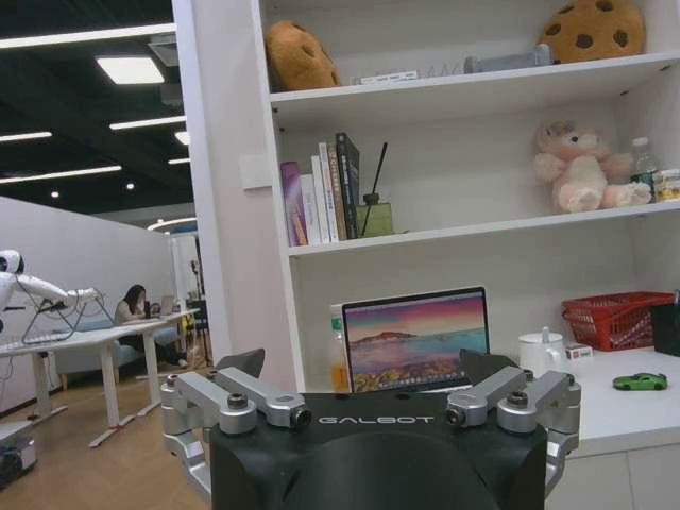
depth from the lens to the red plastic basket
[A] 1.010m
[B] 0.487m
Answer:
[A]
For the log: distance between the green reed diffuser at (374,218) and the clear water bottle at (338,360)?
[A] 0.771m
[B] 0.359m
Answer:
[B]
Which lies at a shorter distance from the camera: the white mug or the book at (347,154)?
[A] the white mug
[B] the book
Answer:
[A]
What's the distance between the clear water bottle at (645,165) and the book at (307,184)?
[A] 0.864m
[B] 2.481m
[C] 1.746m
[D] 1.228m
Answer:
[A]
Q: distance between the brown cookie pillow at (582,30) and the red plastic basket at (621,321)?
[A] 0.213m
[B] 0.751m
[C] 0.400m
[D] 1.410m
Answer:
[B]
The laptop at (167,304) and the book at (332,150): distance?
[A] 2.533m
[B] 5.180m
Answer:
[B]
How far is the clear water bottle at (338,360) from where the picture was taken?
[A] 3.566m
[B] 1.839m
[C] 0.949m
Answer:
[C]
